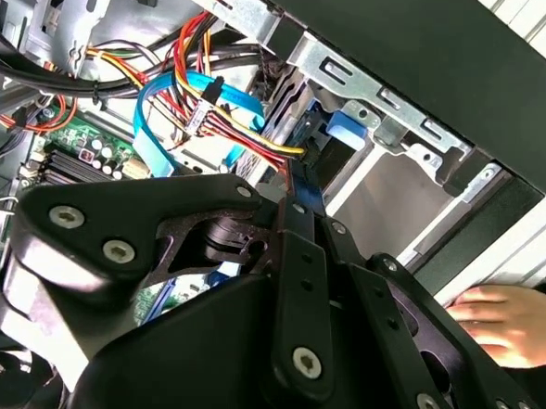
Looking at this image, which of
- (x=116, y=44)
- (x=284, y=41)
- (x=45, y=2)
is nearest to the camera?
(x=284, y=41)

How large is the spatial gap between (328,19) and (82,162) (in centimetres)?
25.6

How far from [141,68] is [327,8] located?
0.207m

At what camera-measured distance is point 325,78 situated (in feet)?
0.439

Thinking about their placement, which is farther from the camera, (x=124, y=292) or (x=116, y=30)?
(x=116, y=30)

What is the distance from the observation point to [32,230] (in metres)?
0.065

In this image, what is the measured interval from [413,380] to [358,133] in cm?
10.2

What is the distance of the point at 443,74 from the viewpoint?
0.425 feet

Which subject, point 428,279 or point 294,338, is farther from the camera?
point 428,279

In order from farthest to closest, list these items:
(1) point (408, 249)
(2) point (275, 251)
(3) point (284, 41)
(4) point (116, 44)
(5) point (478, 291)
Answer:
1. (5) point (478, 291)
2. (4) point (116, 44)
3. (1) point (408, 249)
4. (3) point (284, 41)
5. (2) point (275, 251)

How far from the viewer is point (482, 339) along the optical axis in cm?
38.1

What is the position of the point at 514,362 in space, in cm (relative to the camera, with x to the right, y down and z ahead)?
(25.7, 16.8, 38.7)

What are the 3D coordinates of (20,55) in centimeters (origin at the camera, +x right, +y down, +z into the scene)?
(-13.8, -8.2, 19.9)

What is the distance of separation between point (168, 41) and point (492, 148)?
0.233m

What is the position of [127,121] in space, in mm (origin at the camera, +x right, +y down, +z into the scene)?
(-121, -69, 303)

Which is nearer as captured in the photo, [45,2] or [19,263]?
[19,263]

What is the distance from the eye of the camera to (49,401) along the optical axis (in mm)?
322

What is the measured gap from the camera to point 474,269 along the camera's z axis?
0.398 meters

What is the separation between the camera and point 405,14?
120 millimetres

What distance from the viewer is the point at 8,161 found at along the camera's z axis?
0.318 meters

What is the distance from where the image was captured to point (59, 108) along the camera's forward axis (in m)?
0.289

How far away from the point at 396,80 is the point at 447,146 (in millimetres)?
37

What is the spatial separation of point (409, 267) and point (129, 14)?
0.258 m
